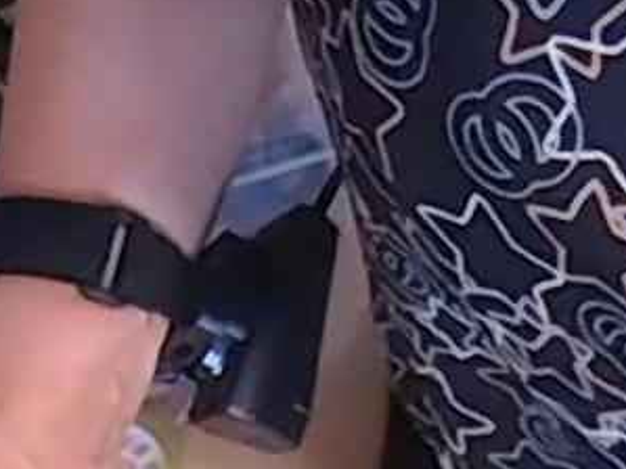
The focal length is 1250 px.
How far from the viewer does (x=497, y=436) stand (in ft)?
1.039

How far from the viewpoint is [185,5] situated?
0.370 metres

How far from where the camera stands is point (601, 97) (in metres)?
0.203

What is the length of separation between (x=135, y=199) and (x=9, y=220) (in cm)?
3.6

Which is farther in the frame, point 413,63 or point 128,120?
point 128,120

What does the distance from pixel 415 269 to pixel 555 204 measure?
0.068m

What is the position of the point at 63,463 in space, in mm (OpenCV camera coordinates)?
(-66, 60, 328)

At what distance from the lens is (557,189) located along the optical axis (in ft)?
0.686

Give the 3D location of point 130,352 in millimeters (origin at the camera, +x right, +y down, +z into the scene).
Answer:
(-51, 33, 350)

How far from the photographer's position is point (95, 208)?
35.3 cm

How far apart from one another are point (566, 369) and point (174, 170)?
0.158m

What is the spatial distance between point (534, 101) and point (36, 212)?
0.601ft

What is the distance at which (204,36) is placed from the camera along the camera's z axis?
0.374 meters

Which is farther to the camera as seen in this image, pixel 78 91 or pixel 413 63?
pixel 78 91

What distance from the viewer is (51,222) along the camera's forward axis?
0.349 meters

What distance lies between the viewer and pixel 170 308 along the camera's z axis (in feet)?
1.145

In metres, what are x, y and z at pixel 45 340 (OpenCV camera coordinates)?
(-0.072, 0.028, 0.334)

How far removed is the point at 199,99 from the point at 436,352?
11.5 centimetres

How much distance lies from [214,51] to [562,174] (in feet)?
0.616

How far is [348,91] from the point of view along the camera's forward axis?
0.790ft
